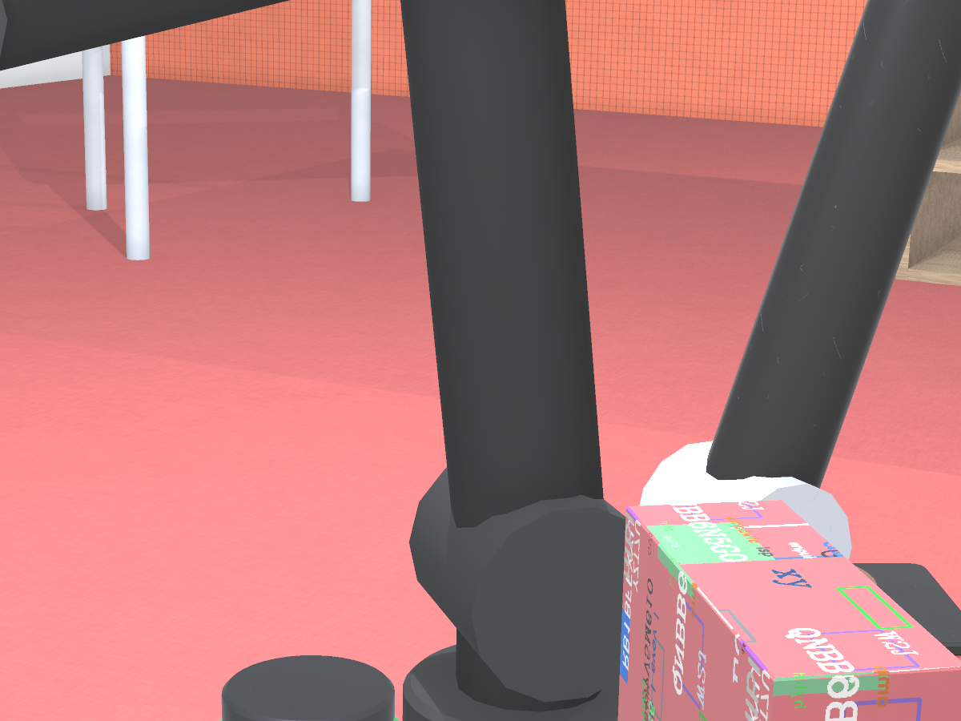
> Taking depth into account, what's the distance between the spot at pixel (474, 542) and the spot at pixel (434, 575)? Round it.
Straight line: 5 centimetres.
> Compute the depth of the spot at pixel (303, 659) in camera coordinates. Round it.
That's 87 centimetres.
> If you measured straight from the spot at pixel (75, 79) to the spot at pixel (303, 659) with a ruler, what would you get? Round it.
376 centimetres or so.
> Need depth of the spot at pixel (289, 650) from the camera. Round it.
115 centimetres.
